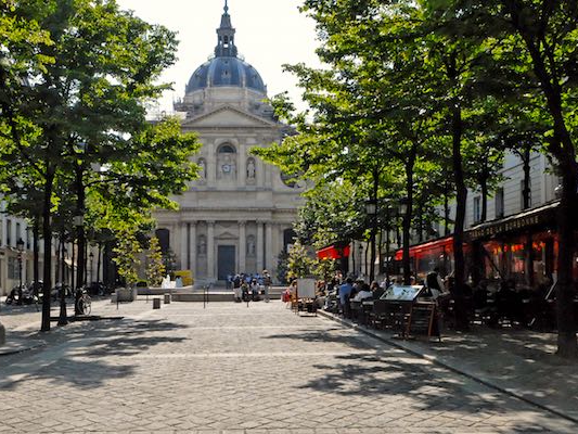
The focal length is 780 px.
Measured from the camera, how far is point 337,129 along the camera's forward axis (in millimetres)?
22128

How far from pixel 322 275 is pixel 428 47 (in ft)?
112

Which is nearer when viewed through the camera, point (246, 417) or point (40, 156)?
point (246, 417)

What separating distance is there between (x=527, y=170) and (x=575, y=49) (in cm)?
1430

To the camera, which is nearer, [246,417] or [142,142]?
[246,417]

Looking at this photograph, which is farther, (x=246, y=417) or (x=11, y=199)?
(x=11, y=199)

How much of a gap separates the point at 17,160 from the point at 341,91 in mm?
10215

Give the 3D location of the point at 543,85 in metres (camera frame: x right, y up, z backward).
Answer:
(4.09, 2.12, -12.77)

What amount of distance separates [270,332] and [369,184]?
54.8 feet

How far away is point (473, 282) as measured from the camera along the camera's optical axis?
2670 cm

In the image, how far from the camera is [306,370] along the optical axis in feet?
39.4

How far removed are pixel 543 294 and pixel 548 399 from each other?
12.1m

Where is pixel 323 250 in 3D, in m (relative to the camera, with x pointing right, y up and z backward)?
(1.97, -1.89, -44.72)

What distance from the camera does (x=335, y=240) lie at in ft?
154

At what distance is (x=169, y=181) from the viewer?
1098 inches

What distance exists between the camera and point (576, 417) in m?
7.91

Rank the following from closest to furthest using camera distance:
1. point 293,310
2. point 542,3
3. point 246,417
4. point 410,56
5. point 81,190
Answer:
point 246,417 → point 542,3 → point 410,56 → point 81,190 → point 293,310

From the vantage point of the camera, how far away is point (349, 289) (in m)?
26.8

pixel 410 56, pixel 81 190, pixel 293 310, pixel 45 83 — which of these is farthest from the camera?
pixel 293 310

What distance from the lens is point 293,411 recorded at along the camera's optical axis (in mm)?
8362

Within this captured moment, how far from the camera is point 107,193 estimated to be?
28.5m

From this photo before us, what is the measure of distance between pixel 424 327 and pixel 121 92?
12.3m

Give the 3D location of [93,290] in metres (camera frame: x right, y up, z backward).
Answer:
(-15.36, -5.76, -60.95)
